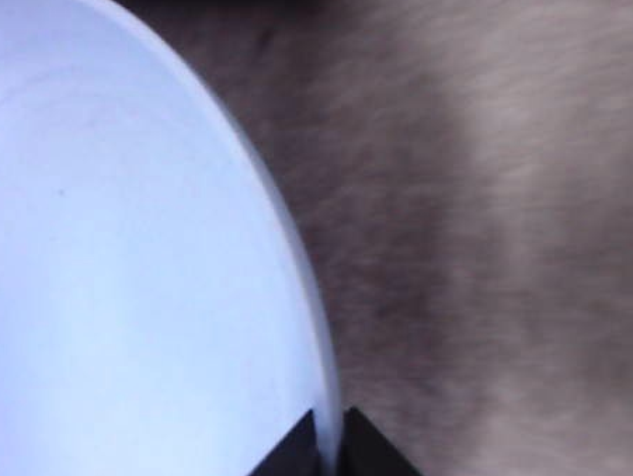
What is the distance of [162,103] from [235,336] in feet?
0.174

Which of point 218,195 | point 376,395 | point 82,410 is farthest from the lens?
point 82,410

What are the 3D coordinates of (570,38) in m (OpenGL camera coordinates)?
(0.055, 0.043, -0.141)

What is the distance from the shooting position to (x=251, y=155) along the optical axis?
10.3cm

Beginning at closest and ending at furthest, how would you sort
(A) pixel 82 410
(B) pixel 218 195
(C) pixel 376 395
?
(B) pixel 218 195 → (C) pixel 376 395 → (A) pixel 82 410

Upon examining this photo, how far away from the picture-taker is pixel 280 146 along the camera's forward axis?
0.172 m

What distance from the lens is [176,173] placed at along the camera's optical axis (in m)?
0.144

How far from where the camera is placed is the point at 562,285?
14.0cm

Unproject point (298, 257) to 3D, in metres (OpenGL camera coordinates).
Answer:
(-0.003, -0.003, -0.100)

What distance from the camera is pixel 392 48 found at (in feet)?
0.521

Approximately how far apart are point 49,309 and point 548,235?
141mm

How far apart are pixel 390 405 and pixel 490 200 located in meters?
0.056

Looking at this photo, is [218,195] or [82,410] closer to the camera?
[218,195]

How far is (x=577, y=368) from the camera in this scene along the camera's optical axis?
0.452ft

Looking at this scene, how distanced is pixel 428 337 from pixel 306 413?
1.76 inches

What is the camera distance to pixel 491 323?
0.146 m

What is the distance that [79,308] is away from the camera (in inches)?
7.10

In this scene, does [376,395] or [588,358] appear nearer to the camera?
[588,358]

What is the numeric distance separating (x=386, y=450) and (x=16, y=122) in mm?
140

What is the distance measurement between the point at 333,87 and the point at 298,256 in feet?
0.255

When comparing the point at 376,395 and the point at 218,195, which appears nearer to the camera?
the point at 218,195

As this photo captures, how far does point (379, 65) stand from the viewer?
16.0 cm

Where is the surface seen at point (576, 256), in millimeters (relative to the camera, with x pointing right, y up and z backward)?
(57, -4, -139)
